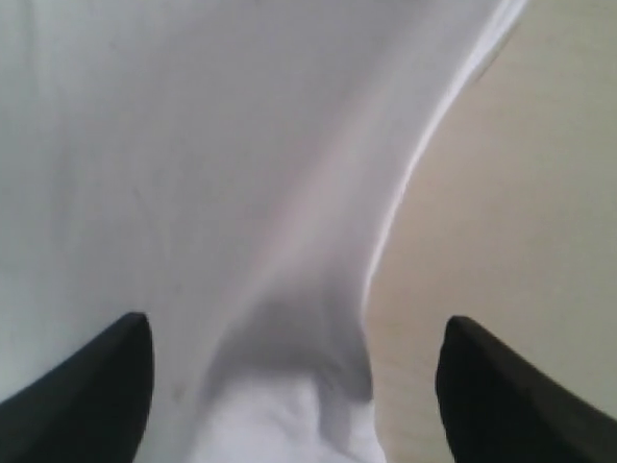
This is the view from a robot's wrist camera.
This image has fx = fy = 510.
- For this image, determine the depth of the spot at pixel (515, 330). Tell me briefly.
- 0.140m from the camera.
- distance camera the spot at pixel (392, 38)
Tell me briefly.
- Approximately 0.114m.
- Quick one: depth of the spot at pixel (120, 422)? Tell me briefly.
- I'd say 0.100m.
